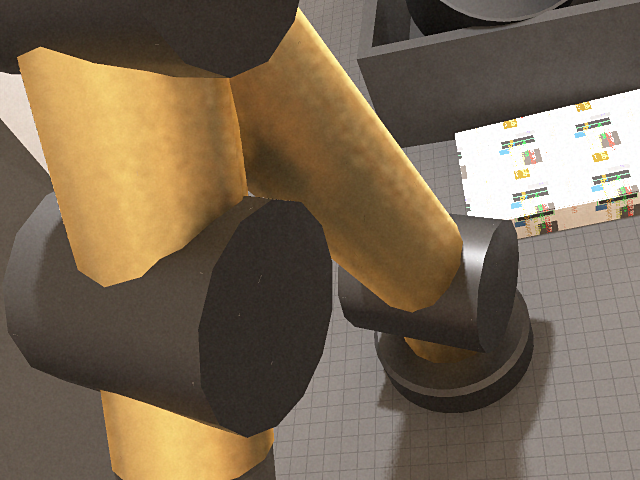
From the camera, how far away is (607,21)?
62.4 centimetres

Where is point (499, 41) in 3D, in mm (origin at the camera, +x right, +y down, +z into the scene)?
(159, -175, 652)

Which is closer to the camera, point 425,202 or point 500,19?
point 425,202

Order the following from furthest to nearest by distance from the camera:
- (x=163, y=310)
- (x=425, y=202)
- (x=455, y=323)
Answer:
(x=455, y=323) → (x=425, y=202) → (x=163, y=310)

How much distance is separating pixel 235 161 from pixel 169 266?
0.045m

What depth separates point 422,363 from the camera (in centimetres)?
56.1

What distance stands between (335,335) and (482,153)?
21.7 cm

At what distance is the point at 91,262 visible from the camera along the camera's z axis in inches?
10.54

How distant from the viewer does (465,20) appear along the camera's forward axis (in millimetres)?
653

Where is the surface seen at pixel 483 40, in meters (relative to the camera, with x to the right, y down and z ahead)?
(0.145, -0.177, 0.653)

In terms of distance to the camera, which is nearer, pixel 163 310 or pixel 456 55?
pixel 163 310

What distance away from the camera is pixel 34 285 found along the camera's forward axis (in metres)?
0.287

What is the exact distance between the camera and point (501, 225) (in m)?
0.491

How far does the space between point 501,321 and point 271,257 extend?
0.286 m

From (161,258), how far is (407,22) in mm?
691

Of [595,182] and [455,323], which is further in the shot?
[595,182]

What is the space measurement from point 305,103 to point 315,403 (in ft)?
1.214

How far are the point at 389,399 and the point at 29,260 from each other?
1.194 feet

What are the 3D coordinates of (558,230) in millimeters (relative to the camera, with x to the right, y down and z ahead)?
(206, -8, 638)

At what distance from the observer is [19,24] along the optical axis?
0.215 meters

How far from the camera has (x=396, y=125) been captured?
2.441 ft

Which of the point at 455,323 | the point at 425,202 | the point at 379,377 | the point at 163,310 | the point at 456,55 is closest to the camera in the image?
the point at 163,310

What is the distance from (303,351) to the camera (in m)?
0.310
